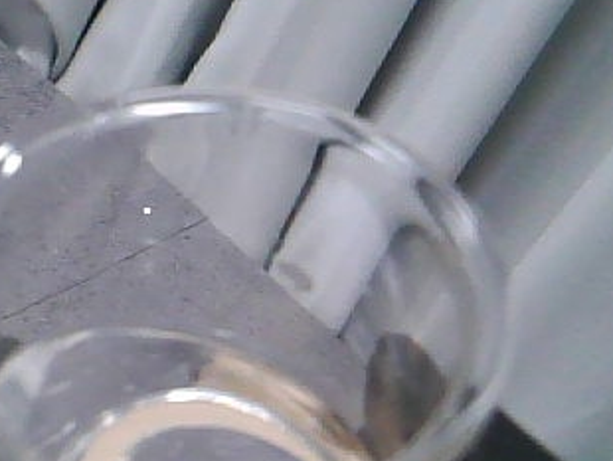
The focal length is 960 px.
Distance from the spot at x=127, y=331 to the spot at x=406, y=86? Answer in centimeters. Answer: about 47.7 centimeters
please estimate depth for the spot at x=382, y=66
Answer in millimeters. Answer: about 602 millimeters
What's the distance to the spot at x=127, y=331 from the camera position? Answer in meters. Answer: about 0.131 meters
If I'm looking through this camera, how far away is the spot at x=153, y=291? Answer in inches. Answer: about 5.3 inches
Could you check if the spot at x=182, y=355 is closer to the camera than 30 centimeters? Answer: yes
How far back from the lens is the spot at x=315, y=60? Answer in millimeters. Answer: about 586 millimeters
